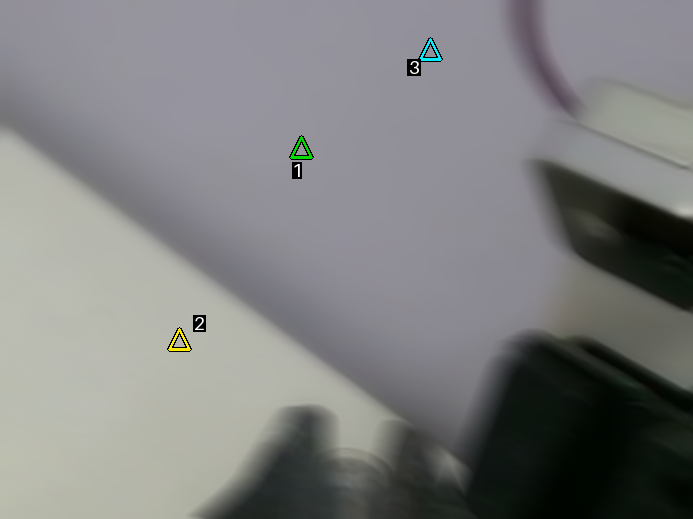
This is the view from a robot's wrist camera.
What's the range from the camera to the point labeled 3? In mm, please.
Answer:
726
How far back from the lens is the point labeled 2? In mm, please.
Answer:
741
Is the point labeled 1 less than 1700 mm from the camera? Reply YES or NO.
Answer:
YES
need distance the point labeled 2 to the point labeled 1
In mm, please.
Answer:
197
